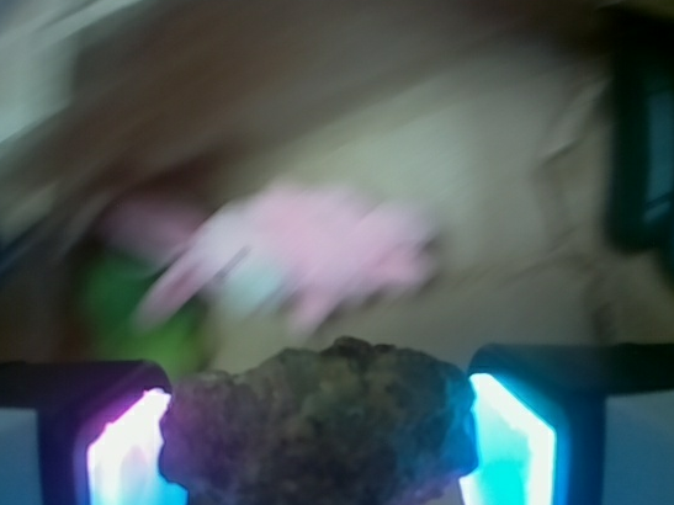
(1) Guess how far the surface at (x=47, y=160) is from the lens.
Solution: 3.2 in
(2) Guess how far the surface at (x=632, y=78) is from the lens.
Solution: 5.4 in
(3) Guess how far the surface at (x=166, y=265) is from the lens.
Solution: 5.5 in
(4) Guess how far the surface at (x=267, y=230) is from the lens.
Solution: 5.1 in
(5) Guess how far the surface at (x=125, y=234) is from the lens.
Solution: 5.7 in
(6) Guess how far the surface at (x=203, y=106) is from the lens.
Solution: 5.4 in
